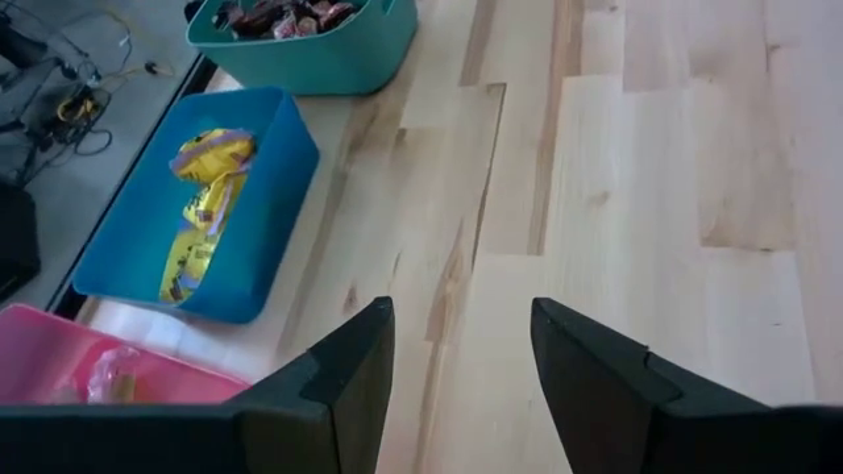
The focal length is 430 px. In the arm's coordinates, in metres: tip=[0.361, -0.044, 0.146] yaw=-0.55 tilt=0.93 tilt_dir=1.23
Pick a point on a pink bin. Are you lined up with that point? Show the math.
Pink bin: pixel (50, 348)
Going straight down, the gripper lands at: (523, 414)
Error right in the image ≈ -0.367 m
Error up in the image ≈ 0.066 m
Image right, in the arm's axes = (cos(yaw), sin(yaw)) = (cos(-0.55), sin(-0.55)) = (0.853, -0.523)
Image up, in the arm's axes = (-sin(yaw), cos(yaw)) = (0.523, 0.853)
Move = error right * image right + error up * image up = -0.367 * (0.853, -0.523) + 0.066 * (0.523, 0.853) = (-0.279, 0.248) m
Goal = tip + move = (0.361, -0.044) + (-0.279, 0.248) = (0.082, 0.204) m
Length of the move = sqrt((-0.279)^2 + 0.248^2) = 0.373 m
Lined up (within 0.02 m)? 0.373 >= 0.02, so no
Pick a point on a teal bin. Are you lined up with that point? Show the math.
Teal bin: pixel (344, 61)
Going straight down, the gripper lands at: (523, 414)
Error right in the image ≈ -0.105 m
Error up in the image ≈ 0.269 m
Image right, in the arm's axes = (cos(yaw), sin(yaw)) = (cos(-0.55), sin(-0.55)) = (0.853, -0.523)
Image up, in the arm's axes = (-sin(yaw), cos(yaw)) = (0.523, 0.853)
Move = error right * image right + error up * image up = -0.105 * (0.853, -0.523) + 0.269 * (0.523, 0.853) = (0.051, 0.284) m
Goal = tip + move = (0.361, -0.044) + (0.051, 0.284) = (0.412, 0.240) m
Length of the move = sqrt(0.051^2 + 0.284^2) = 0.289 m
Lined up (within 0.02 m)? 0.289 >= 0.02, so no
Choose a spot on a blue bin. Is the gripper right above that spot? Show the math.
Blue bin: pixel (119, 274)
Going straight down, the gripper lands at: (523, 414)
Error right in the image ≈ -0.292 m
Error up in the image ≈ 0.111 m
Image right, in the arm's axes = (cos(yaw), sin(yaw)) = (cos(-0.55), sin(-0.55)) = (0.853, -0.523)
Image up, in the arm's axes = (-sin(yaw), cos(yaw)) = (0.523, 0.853)
Move = error right * image right + error up * image up = -0.292 * (0.853, -0.523) + 0.111 * (0.523, 0.853) = (-0.191, 0.247) m
Goal = tip + move = (0.361, -0.044) + (-0.191, 0.247) = (0.170, 0.203) m
Length of the move = sqrt((-0.191)^2 + 0.247^2) = 0.312 m
Lined up (within 0.02 m)? 0.312 >= 0.02, so no
